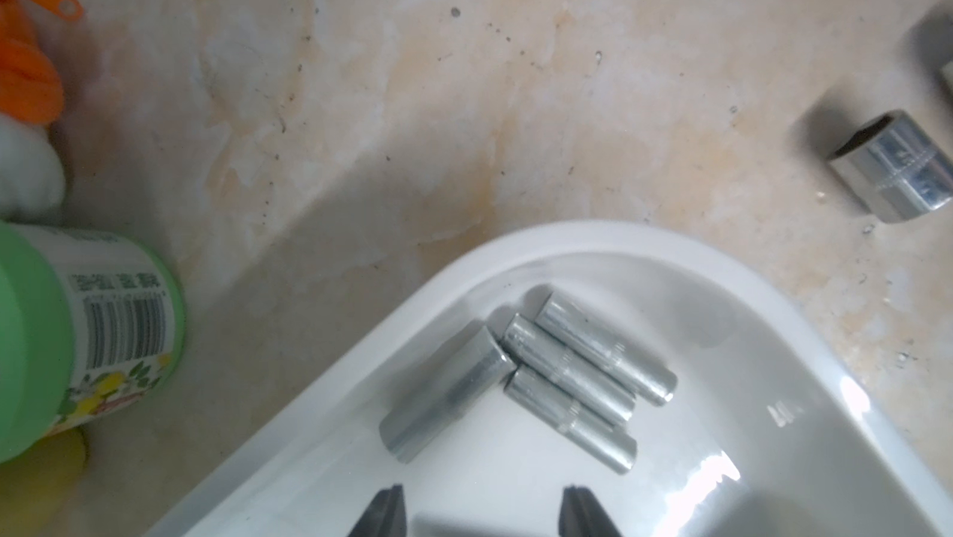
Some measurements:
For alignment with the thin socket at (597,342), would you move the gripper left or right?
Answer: Right.
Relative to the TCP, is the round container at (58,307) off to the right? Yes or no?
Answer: No.
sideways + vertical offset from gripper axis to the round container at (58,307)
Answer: 12.0 cm to the left, 3.2 cm up.
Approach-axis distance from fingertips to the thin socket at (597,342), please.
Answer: Approximately 4.6 cm.
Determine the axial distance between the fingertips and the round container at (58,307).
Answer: Approximately 3.4 cm.
